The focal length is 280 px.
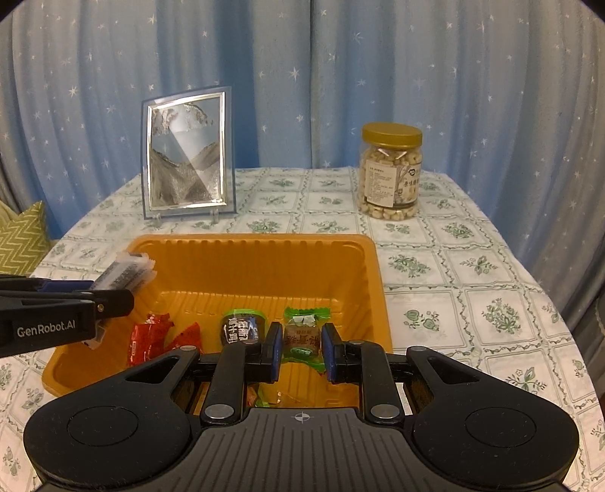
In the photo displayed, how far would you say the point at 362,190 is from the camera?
1.428ft

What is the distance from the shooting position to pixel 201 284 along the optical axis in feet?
1.01

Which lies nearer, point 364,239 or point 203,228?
point 364,239

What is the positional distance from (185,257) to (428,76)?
618 millimetres

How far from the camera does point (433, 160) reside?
60.5 cm

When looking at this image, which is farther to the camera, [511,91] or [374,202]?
[511,91]

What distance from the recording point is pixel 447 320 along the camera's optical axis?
0.870ft

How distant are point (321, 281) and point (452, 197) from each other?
14.64 inches

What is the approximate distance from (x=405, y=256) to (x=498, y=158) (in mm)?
581

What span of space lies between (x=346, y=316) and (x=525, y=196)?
729 mm

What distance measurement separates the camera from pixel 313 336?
0.14 meters

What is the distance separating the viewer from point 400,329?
0.26 m

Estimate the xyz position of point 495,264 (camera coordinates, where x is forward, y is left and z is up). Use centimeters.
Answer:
(32.0, -26.5, -0.4)

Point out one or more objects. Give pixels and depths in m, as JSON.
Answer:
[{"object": "table", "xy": [454, 265], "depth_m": 0.331}, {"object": "nut jar", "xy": [391, 170], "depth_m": 0.379}, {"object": "dark-wrapped sweet", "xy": [238, 327], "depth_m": 0.248}, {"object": "green-wrapped candy", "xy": [303, 335], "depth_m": 0.138}]

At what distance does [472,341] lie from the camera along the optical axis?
9.43 inches

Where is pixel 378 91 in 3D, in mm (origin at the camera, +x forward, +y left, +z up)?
(579, -186, 412)

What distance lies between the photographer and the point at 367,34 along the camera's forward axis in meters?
0.48

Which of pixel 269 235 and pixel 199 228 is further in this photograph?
pixel 199 228
